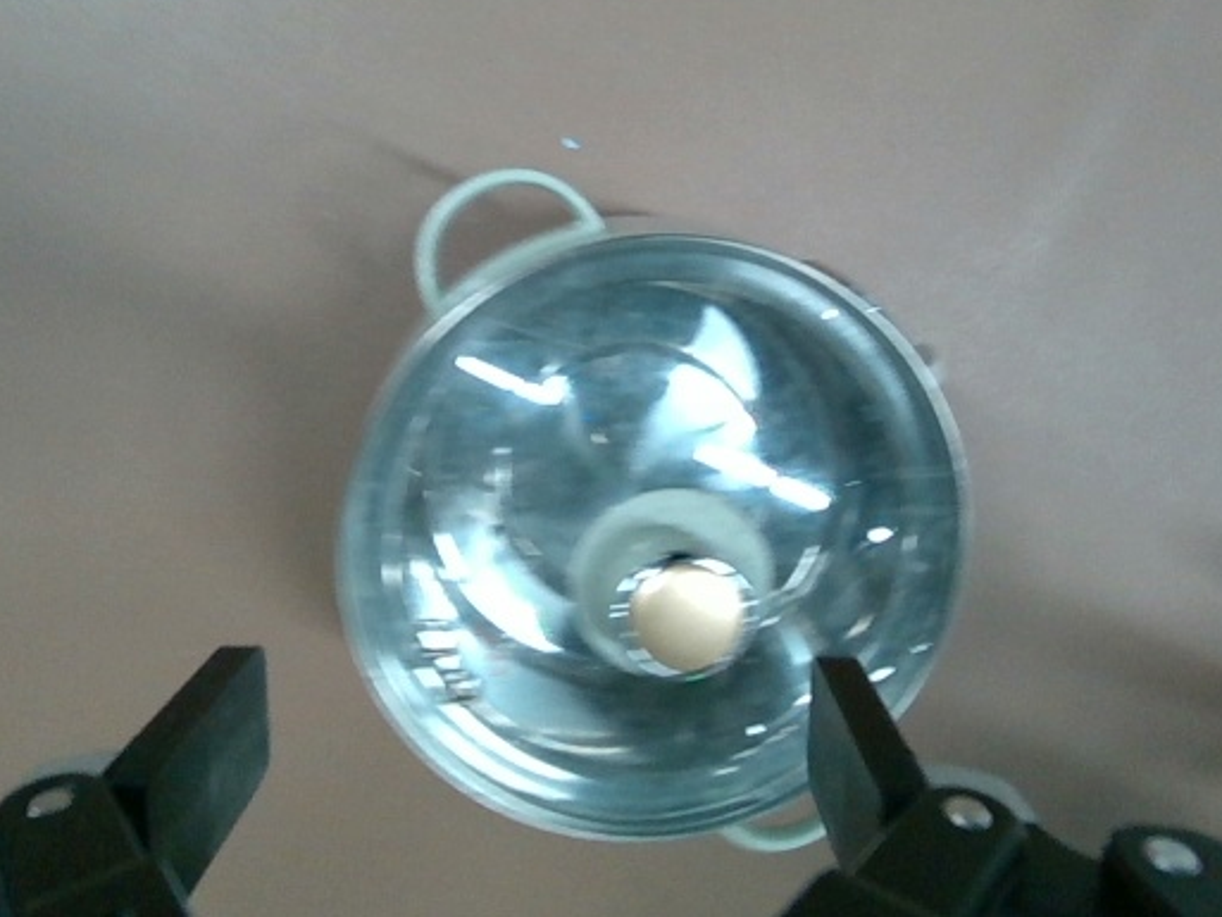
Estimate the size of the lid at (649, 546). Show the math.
True span ≈ 24.5 cm
Endpoints: (578, 833), (726, 241)
Span in the image = √((726 - 578)² + (833 - 241)²) = 610 px
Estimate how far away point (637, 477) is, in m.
0.46
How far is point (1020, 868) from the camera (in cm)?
9.9
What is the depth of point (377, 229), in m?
0.46
